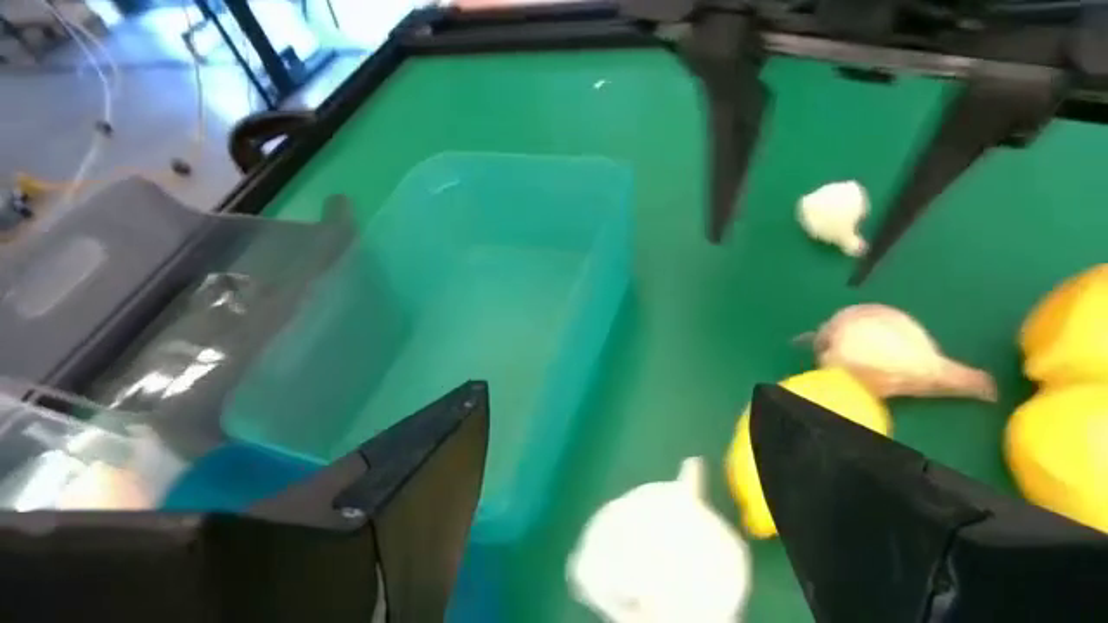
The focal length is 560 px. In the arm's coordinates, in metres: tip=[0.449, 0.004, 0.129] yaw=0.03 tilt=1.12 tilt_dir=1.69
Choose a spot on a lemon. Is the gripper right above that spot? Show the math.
Lemon: at (824, 386)
Going straight down, the gripper lands at: (644, 573)
Offset right in the image: about 0.074 m
Offset up in the image: about 0.063 m
Image right, in the arm's axes = (cos(yaw), sin(yaw)) = (cos(0.03), sin(0.03)) = (1.000, 0.030)
Image up, in the arm's axes = (-sin(yaw), cos(yaw)) = (-0.030, 1.000)
Move = offset right * image right + offset up * image up = 0.074 * (1.000, 0.030) + 0.063 * (-0.030, 1.000) = (0.072, 0.065) m
Goal = tip + move = (0.449, 0.004) + (0.072, 0.065) = (0.521, 0.069) m
Length of the move = sqrt(0.072^2 + 0.065^2) = 0.097 m
Lined up (within 0.02 m)? 0.097 >= 0.02, so no
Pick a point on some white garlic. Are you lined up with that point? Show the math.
White garlic: at (660, 559)
Going straight down, the gripper lands at: (644, 573)
Offset right in the image: about 0.006 m
Offset up in the image: about 0.003 m
Image right, in the arm's axes = (cos(yaw), sin(yaw)) = (cos(0.03), sin(0.03)) = (1.000, 0.030)
Image up, in the arm's axes = (-sin(yaw), cos(yaw)) = (-0.030, 1.000)
Move = offset right * image right + offset up * image up = 0.006 * (1.000, 0.030) + 0.003 * (-0.030, 1.000) = (0.006, 0.003) m
Goal = tip + move = (0.449, 0.004) + (0.006, 0.003) = (0.455, 0.007) m
Length of the move = sqrt(0.006^2 + 0.003^2) = 0.007 m
Lined up (within 0.02 m)? 0.007 < 0.02, so yes
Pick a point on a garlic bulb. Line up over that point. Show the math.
Garlic bulb: at (875, 343)
Going straight down, the gripper lands at: (644, 573)
Offset right in the image: about 0.101 m
Offset up in the image: about 0.086 m
Image right, in the arm's axes = (cos(yaw), sin(yaw)) = (cos(0.03), sin(0.03)) = (1.000, 0.030)
Image up, in the arm's axes = (-sin(yaw), cos(yaw)) = (-0.030, 1.000)
Move = offset right * image right + offset up * image up = 0.101 * (1.000, 0.030) + 0.086 * (-0.030, 1.000) = (0.098, 0.089) m
Goal = tip + move = (0.449, 0.004) + (0.098, 0.089) = (0.547, 0.093) m
Length of the move = sqrt(0.098^2 + 0.089^2) = 0.132 m
Lined up before the move (within 0.02 m)? 0.132 >= 0.02, so no
